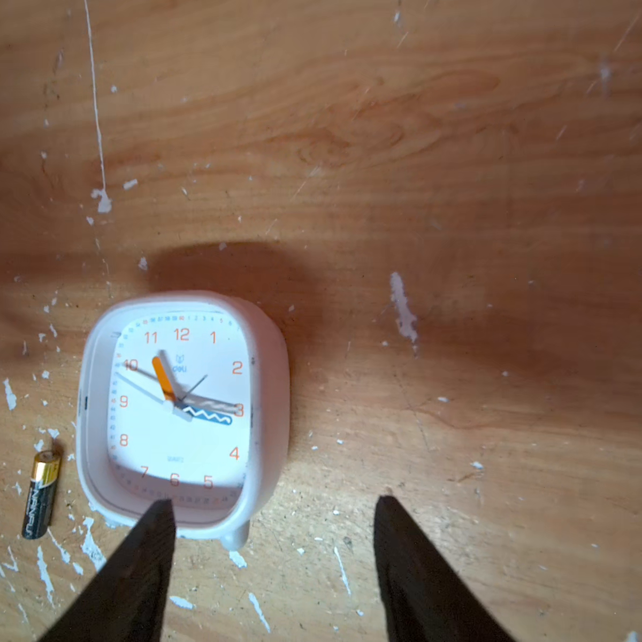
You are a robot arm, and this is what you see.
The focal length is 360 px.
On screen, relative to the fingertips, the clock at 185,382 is higher.
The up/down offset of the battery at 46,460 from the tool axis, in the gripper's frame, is 87 mm down.
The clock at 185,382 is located 81 mm from the end effector's fingertips.
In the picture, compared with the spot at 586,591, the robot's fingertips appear higher.
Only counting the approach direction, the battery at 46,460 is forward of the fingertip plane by 98 mm.
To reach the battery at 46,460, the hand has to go left.
